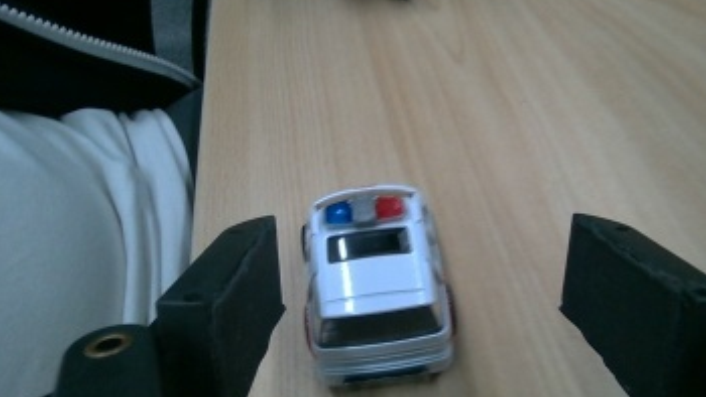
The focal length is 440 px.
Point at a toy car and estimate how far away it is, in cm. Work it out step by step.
Location: (378, 289)
Opposite edges: (361, 187), (387, 377)
Size in the image = sqrt((387 - 361)**2 + (377 - 187)**2) = 192 px
Actual size ~ 5.2 cm
Depth = focal length * actual size / size in the image = 440 * 5.2 / 192 = 11.9 cm
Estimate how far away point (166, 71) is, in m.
0.292
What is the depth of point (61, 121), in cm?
25.1
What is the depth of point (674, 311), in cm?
6.6
